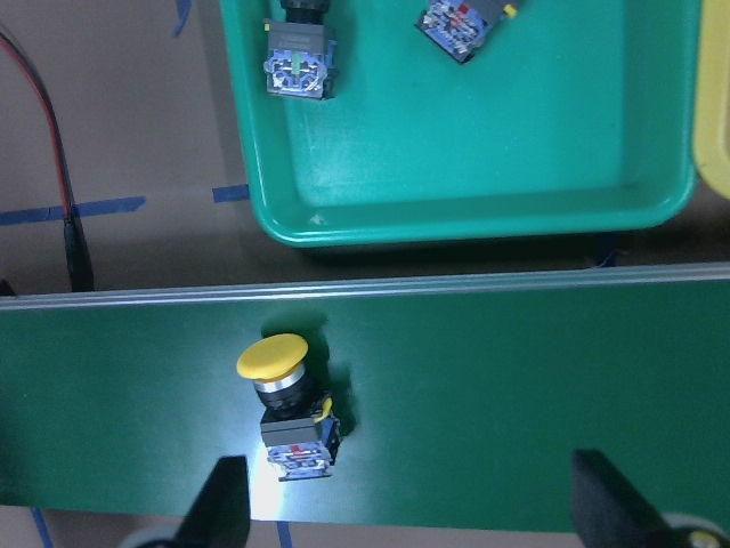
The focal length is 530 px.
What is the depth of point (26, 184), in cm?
33.7
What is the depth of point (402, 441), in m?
0.27
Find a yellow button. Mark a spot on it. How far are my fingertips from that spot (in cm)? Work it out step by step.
Where the fingertips would meet: at (406, 465), depth: about 16.0 cm
Yellow button: at (267, 360), depth: about 25.8 cm
Ahead = object depth - fingertip depth = 25.8 - 16.0 = 9.8 cm
Right of the fingertips: about -6.0 cm
Down from the fingertips: about -1.6 cm
Distance = sqrt(ahead^2 + right^2 + down^2) = sqrt(9.8^2 + (-6.0)^2 + (-1.6)^2) = 11.6 cm
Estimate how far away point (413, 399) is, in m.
0.27
